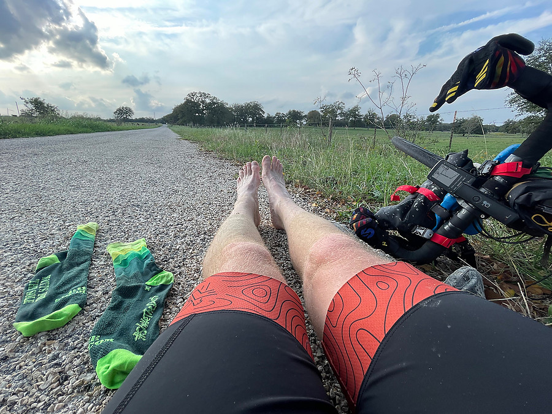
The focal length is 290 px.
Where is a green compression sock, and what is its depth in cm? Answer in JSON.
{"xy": [129, 312], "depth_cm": 48.0}
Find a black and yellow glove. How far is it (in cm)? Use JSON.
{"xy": [487, 67], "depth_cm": 39.7}
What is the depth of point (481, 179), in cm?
44.4
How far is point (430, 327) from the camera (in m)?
0.280
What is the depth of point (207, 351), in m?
0.271
